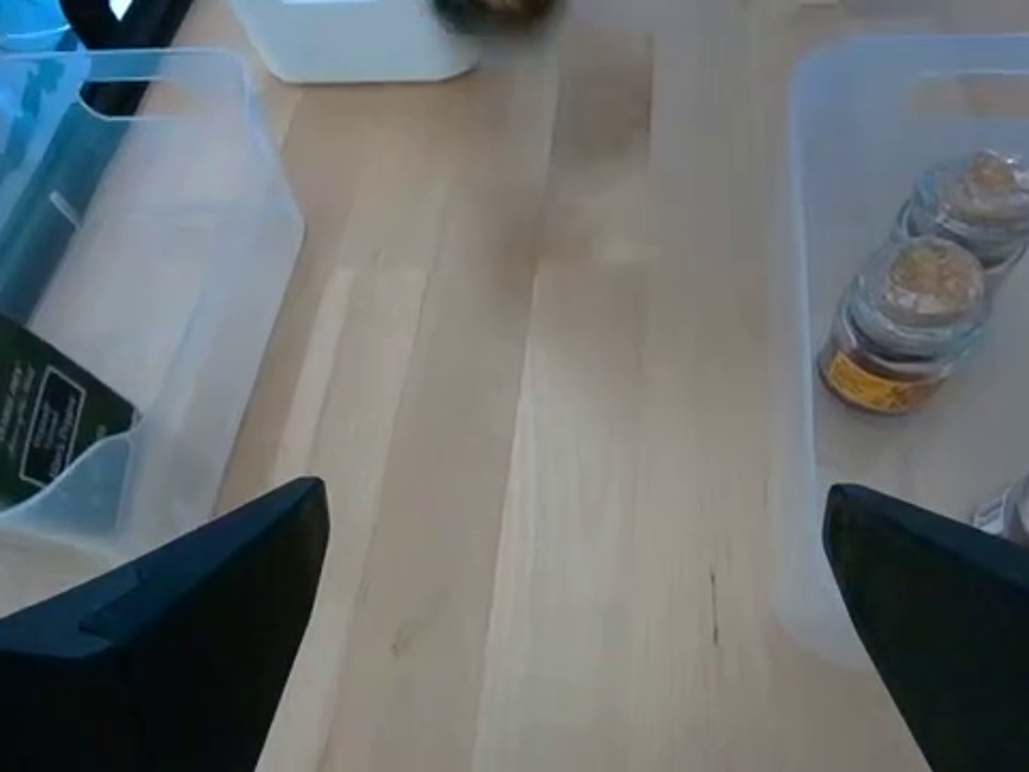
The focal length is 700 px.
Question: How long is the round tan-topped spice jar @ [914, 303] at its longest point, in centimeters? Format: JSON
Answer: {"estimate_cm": 6.2}

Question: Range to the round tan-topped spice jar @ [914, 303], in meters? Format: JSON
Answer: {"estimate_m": 0.201}

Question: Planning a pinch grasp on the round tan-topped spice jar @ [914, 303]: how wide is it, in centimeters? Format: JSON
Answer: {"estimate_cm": 4.1}

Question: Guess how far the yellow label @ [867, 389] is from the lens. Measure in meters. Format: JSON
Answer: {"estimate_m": 0.232}

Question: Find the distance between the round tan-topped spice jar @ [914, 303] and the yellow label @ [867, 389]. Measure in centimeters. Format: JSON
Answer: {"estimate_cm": 4.0}

